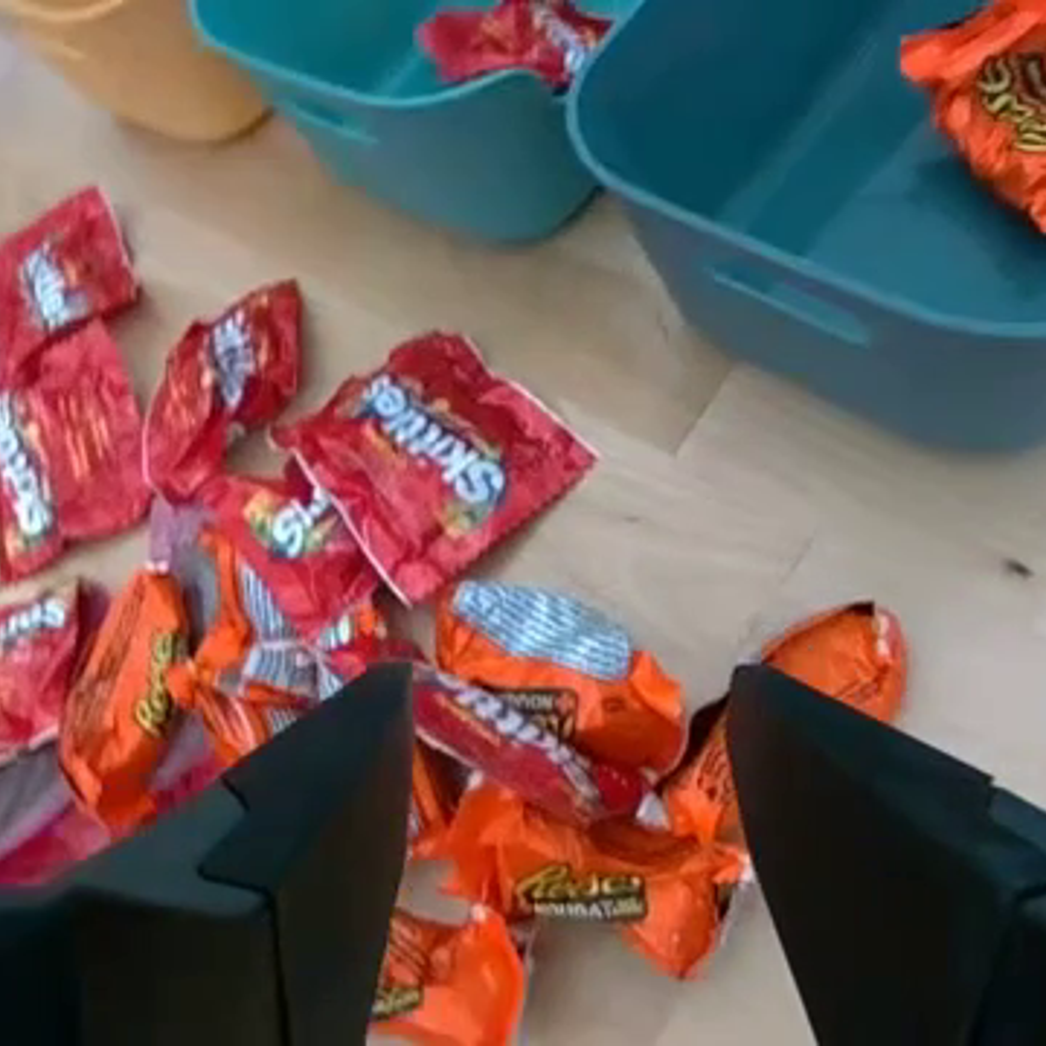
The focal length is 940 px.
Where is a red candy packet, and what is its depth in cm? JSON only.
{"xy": [440, 454], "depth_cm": 27.9}
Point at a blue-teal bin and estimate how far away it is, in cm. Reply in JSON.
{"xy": [692, 143], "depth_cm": 26.7}
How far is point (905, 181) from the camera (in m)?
0.276
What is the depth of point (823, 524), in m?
0.248
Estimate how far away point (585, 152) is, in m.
0.219
